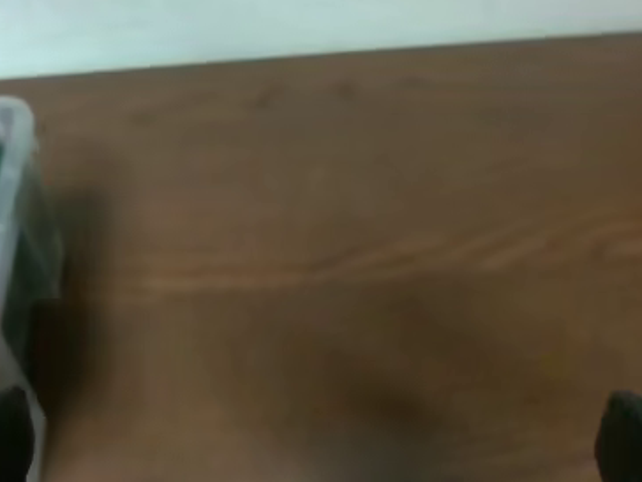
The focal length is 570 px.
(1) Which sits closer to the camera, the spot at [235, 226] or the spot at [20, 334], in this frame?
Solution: The spot at [235, 226] and the spot at [20, 334] differ in depth, and the closer of them is the spot at [20, 334].
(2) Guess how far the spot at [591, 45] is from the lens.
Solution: The spot at [591, 45] is at a depth of 69.0 centimeters.
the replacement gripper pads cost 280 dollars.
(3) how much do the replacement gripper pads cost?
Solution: 280 dollars
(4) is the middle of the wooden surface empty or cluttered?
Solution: it's empty, with nothing sitting on it there.
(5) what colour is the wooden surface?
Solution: it's brown.
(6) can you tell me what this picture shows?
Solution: it's a blurry view of a wood-grain surface with part of a translucent plastic container at the left edge, a pale strip along the top, and dark gripper tips in the bottom corners.
